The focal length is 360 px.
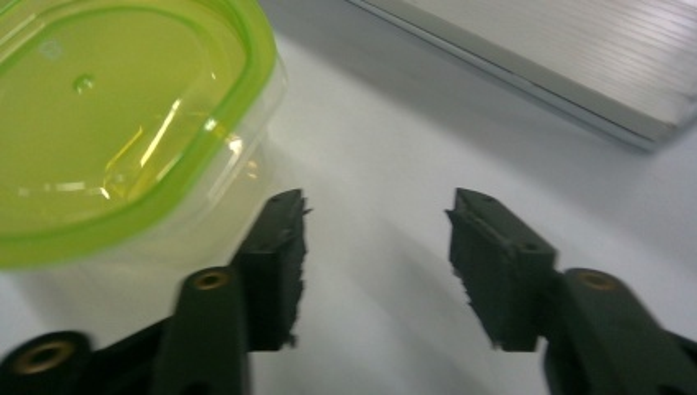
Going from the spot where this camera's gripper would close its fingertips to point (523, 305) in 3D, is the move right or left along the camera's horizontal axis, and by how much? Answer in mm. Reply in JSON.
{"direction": "right", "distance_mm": 26}

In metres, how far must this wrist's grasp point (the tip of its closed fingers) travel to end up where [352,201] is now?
0.03

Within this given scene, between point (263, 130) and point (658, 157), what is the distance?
162 millimetres

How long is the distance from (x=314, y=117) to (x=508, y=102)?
87mm

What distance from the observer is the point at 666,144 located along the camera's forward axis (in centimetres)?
13.7

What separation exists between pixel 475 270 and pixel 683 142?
0.412 ft

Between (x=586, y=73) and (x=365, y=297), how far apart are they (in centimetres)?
12.5

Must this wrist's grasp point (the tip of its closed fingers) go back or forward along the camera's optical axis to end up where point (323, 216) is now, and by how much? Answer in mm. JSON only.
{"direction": "forward", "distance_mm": 29}

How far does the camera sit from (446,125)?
155 millimetres

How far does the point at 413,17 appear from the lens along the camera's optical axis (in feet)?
0.56

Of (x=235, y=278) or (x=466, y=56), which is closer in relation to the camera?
(x=235, y=278)

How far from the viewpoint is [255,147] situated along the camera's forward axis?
0.16 metres

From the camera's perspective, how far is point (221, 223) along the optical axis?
0.469 feet

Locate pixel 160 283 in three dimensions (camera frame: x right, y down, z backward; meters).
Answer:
(-0.071, 0.033, -0.134)

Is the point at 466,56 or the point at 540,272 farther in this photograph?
the point at 466,56

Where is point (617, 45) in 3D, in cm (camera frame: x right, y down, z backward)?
(11.3, -6.4, -14.8)

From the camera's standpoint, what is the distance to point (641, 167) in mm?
139

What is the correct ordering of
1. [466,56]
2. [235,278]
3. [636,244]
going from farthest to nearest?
[466,56] > [636,244] > [235,278]

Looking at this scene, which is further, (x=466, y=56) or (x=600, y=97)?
(x=466, y=56)

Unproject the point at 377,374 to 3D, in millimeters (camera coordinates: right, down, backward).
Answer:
(10, 58, -116)

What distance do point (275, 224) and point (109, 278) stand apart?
0.322 ft

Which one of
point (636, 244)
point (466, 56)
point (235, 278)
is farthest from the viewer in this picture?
point (466, 56)

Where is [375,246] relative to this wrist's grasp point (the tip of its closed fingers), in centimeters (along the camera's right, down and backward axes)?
(0.2, 1.2, -2.2)

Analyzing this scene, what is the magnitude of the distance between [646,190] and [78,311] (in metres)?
0.22

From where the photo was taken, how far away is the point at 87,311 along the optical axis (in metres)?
0.13

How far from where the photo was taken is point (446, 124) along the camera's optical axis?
0.16 m

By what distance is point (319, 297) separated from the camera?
12.8 cm
